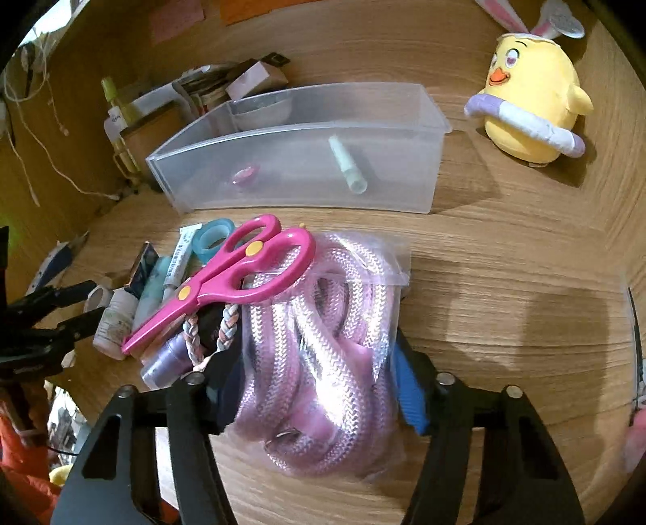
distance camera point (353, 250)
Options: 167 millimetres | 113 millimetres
113 millimetres
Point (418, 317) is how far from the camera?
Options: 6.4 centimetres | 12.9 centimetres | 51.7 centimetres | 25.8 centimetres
12.9 centimetres
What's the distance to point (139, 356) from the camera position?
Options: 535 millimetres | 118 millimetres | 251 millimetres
118 millimetres
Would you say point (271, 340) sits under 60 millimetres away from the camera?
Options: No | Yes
No
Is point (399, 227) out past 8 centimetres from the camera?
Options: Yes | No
Yes
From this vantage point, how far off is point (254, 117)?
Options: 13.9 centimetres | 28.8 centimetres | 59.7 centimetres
28.8 centimetres
